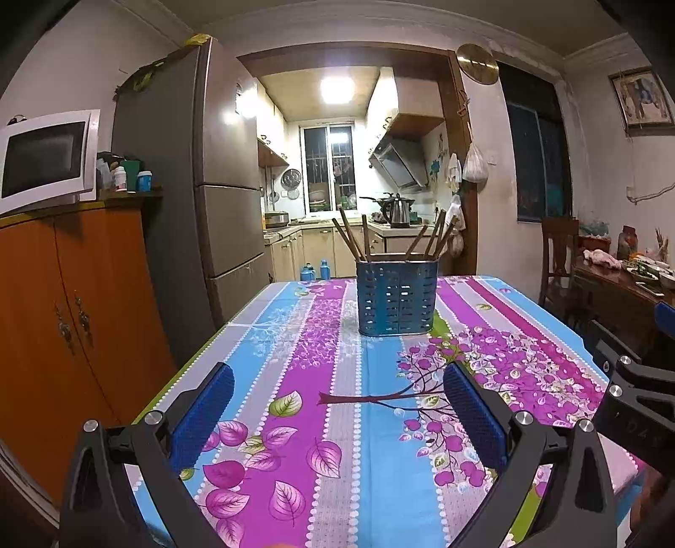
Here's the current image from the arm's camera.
Measure how far the flowered tablecloth located at (338, 421) and the blue holder located at (395, 297) are from each other. (Unit: m) Leave out the unit. Answer: 0.25
Measure how far pixel (338, 205) and pixel (382, 74) are from each other. (Unit: m) Leave out the unit. Answer: 2.18
Measure how far pixel (324, 125) and pixel (310, 278) are from each other. (Unit: m) Leave out the unit. Answer: 2.29
Measure how far pixel (185, 327) and pixel (452, 271) are from each other. (Unit: m) Leave out the unit. Answer: 1.78
hey which is further back, the flowered tablecloth located at (338, 421) or pixel (207, 96) Answer: pixel (207, 96)
Find the distance between the blue holder located at (395, 297) and the camera. (Unit: m) Leave out the unit. Answer: 0.46
Which is the more faraway one, pixel (185, 327) or pixel (310, 278)? Answer: pixel (310, 278)
